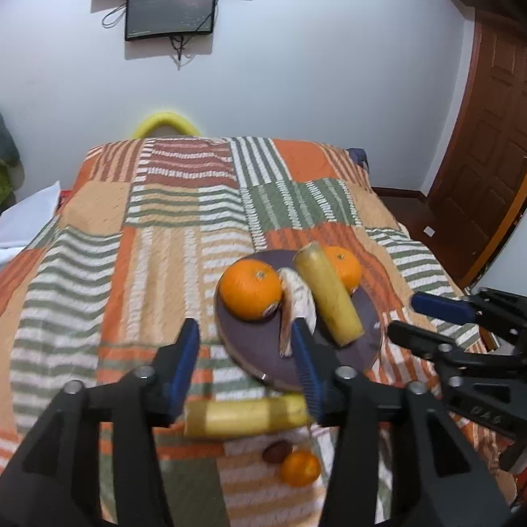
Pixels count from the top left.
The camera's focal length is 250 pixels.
In the robot's view, is the small orange fruit at (249, 286) wider than 8.8cm? -> no
Camera-relative depth: does the dark round plate at (251, 343) move closer or farther to get to the striped cloth at (156, 216)? -> farther
Is the small orange fruit at (249, 286) a place that the striped cloth at (156, 216) reaches by moving closer to the camera or farther from the camera? -> closer
Moving the small orange fruit at (249, 286) toward the striped cloth at (156, 216): is that a move to the left or to the right in this view? -> left
